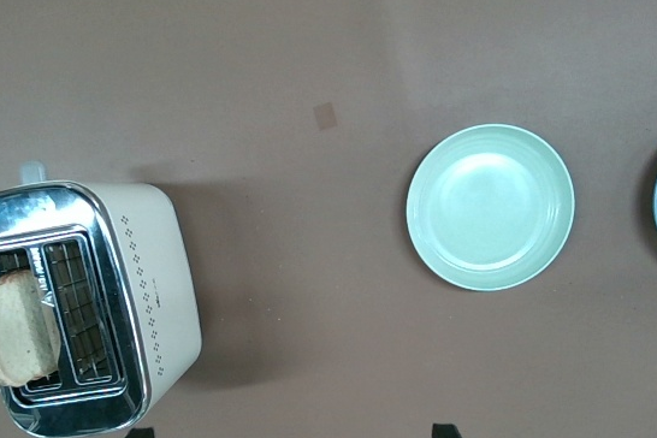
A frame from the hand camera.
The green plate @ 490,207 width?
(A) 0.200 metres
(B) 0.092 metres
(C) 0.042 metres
A
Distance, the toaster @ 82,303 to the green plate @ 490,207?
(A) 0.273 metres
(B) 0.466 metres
B
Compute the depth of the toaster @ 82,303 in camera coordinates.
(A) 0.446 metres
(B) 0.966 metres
A
